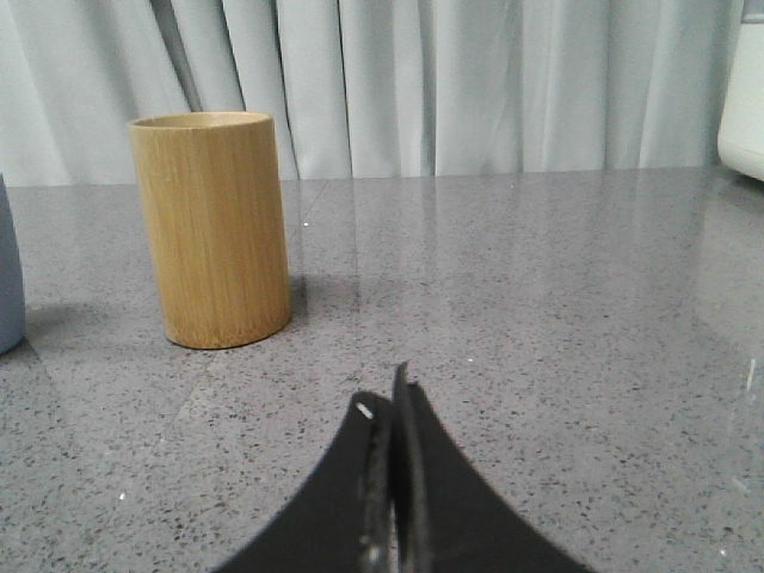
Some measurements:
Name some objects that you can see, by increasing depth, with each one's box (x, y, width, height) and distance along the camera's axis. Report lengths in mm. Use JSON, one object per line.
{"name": "wooden cup", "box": [129, 112, 161, 237], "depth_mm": 313}
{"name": "white cylindrical object", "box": [717, 0, 47, 180], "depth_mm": 609}
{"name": "white curtain", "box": [0, 0, 741, 185], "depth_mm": 726}

